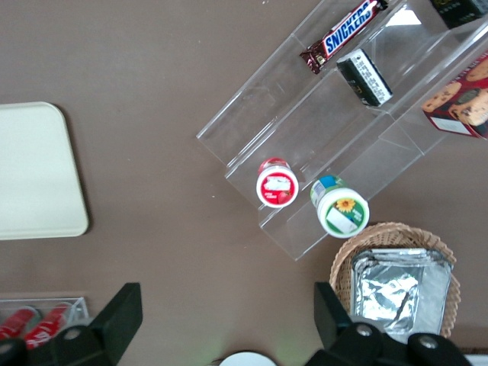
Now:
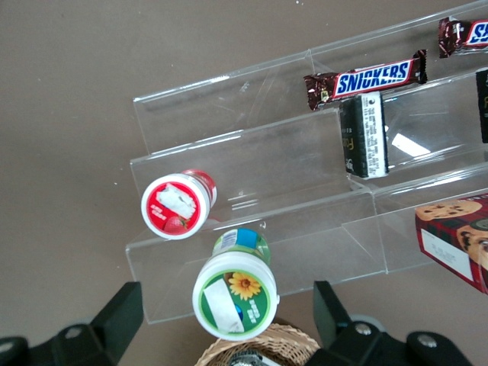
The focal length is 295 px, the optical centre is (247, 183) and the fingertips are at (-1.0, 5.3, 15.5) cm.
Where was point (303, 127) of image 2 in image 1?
[318, 91]
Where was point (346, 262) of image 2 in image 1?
[394, 162]
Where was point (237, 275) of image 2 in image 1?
[339, 201]
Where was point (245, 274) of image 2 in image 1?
[343, 198]
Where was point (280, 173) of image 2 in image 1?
[322, 130]
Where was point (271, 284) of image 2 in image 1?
[358, 196]
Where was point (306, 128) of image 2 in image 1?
[321, 90]
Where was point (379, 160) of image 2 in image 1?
[382, 90]
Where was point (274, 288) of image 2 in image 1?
[361, 198]
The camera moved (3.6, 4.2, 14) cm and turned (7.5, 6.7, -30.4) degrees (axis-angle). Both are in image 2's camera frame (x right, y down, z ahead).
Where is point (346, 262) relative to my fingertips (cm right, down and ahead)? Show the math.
In image 1: (394, 162)
Lens distortion: small
Without the rotation = (394, 162) rotated by (-7.5, -6.7, 30.4) degrees = (337, 265)
Disparity in x = 337 - 346 = -9 px, too small to triangulate
Depth ~ 27.1 cm
Right of the camera = (x - centre x) * depth / focal length = (346 - 247) * 27.1 / 295 = 9.1 cm
Down from the camera = (y - centre y) * depth / focal length = (262 - 183) * 27.1 / 295 = 7.3 cm
Offset = (right, down, depth) - fingertips = (9.1, 7.3, 27.1) - (-1.0, 5.3, 15.5) = (10.1, 2.0, 11.6) cm
If I closed now, would that point be between the fingertips? no
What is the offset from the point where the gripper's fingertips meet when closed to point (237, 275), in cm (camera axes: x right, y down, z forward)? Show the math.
In image 1: (339, 201)
Lens distortion: small
Without the rotation = (339, 201) rotated by (-7.5, -6.7, 30.4) degrees = (274, 273)
Disparity in x = 274 - 237 = 37 px
Pixels from centre = 274 - 247 = 27 px
Depth = (focal length * move right - pixels from centre * move ahead) / disparity = (295 * 3.6 - 27 * 14) / 37 = (1062 - 378) / 37 = 684 / 37 = 18.5 cm
Right of the camera = (x - centre x) * depth / focal length = (237 - 247) * 18.5 / 295 = -0.6 cm
Down from the camera = (y - centre y) * depth / focal length = (275 - 183) * 18.5 / 295 = 5.8 cm
Offset = (right, down, depth) - fingertips = (-0.6, 5.8, 18.5) - (-1.0, 5.3, 15.5) = (0.4, 0.5, 3.0) cm
If I closed now, would that point be between the fingertips? no
